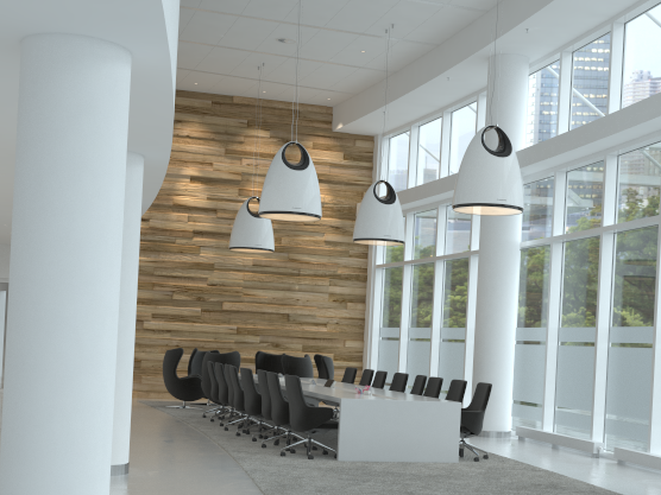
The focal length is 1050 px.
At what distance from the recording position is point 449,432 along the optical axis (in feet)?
40.7

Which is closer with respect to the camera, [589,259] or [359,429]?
[359,429]

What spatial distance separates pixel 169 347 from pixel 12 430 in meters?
16.7

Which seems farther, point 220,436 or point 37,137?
point 220,436

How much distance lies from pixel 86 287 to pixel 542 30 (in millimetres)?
11098

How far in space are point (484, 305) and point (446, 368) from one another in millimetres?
3733

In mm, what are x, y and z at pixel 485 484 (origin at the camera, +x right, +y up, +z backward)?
(1566, -2397, -10434)

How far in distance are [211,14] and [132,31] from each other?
11963mm

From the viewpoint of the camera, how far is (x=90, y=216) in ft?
20.8

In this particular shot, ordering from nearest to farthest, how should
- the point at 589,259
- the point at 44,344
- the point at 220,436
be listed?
1. the point at 44,344
2. the point at 220,436
3. the point at 589,259

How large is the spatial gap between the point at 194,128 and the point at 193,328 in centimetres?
433

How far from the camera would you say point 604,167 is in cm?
1484

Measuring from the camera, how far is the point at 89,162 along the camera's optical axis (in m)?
6.37

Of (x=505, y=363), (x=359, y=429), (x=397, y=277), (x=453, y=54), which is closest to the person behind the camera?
(x=359, y=429)

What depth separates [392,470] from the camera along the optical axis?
11.3 metres

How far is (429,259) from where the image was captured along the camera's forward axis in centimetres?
2108

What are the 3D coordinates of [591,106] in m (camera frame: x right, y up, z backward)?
(3.87, 2.09, -15.77)

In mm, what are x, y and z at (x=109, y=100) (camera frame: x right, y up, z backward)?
(-1319, 875, -6482)

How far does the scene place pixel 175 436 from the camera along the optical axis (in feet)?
46.8

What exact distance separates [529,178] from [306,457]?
280 inches

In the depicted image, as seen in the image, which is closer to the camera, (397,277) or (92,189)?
(92,189)

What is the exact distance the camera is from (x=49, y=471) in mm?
6152

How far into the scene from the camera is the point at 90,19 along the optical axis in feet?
19.9
